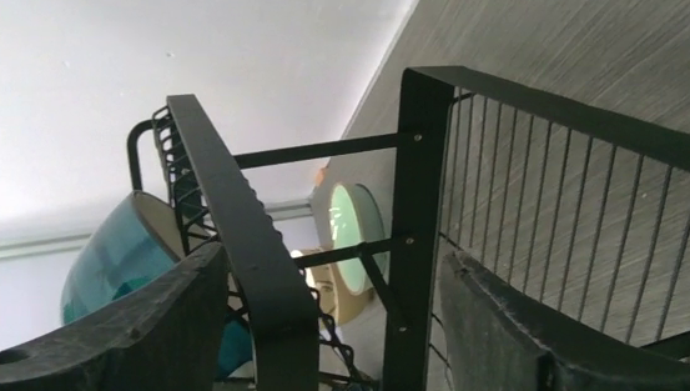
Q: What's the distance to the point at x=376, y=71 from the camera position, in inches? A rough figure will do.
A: It's 25 inches away.
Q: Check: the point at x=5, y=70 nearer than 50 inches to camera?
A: Yes.
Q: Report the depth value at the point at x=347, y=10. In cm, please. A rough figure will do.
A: Around 55 centimetres.
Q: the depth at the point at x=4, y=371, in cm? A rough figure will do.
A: 6 centimetres or so.
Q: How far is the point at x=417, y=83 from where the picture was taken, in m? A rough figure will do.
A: It's 0.41 metres away.
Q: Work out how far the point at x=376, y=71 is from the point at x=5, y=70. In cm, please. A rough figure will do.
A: It comes to 39 centimetres.
